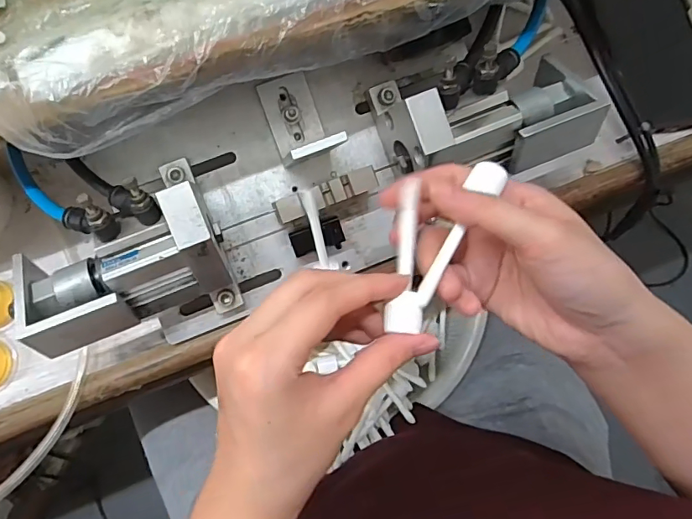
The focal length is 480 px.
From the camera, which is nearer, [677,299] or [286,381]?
[286,381]

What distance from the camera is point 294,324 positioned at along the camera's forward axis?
205 mm

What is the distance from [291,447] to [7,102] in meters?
0.202

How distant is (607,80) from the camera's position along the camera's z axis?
0.398m

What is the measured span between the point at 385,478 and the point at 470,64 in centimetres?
28.6

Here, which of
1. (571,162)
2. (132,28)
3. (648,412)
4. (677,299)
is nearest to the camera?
(132,28)

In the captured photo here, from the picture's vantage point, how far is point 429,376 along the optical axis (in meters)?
0.556

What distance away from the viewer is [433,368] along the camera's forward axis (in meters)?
0.560

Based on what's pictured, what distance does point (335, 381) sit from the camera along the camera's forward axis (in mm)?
219

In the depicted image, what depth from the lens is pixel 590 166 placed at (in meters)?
0.417

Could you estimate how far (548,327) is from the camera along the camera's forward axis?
265 mm

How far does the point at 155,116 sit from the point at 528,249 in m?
0.200

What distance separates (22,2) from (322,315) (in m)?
0.238

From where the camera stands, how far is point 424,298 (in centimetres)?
23.9

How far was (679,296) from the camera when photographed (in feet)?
4.131

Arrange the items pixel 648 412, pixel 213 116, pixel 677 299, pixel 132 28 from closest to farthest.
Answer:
pixel 132 28 → pixel 648 412 → pixel 213 116 → pixel 677 299

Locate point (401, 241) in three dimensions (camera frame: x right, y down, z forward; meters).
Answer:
(0.026, -0.010, 0.254)

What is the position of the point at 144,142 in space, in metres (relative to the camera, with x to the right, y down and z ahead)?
(-0.141, -0.082, 0.316)

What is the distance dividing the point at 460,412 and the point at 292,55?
39.4 centimetres

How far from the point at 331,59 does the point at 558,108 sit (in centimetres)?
16.4

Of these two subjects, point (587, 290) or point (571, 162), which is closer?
point (587, 290)

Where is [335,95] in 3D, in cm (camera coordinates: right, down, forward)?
(-1.0, -12.0, 34.6)
